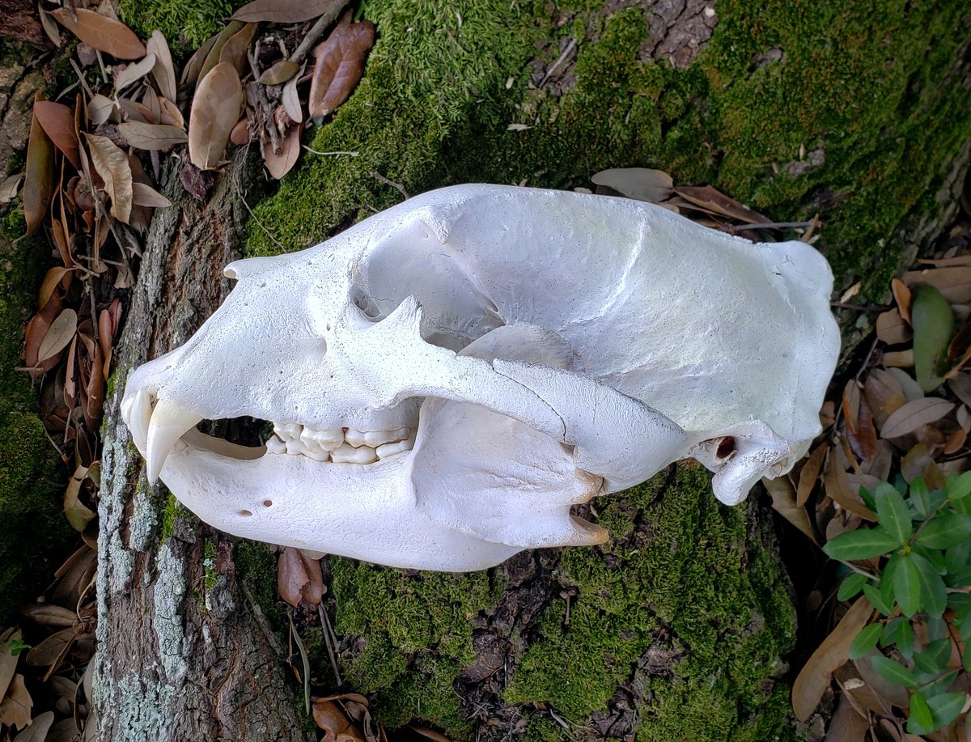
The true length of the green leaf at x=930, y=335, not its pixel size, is 7 centimeters.
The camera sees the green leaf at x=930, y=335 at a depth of 57 centimeters.
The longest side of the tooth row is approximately 7 centimeters.
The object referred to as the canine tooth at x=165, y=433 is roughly 4 centimeters long.
